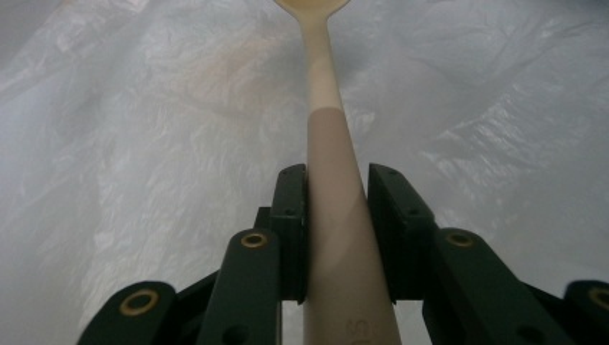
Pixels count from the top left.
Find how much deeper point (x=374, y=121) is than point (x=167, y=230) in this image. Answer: 4.2 cm
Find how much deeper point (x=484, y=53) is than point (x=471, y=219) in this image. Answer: 7.6 cm
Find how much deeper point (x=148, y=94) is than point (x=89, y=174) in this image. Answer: 3.1 cm
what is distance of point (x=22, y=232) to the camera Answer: 17.2 cm
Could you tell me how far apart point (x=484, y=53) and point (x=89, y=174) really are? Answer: 30.7 cm
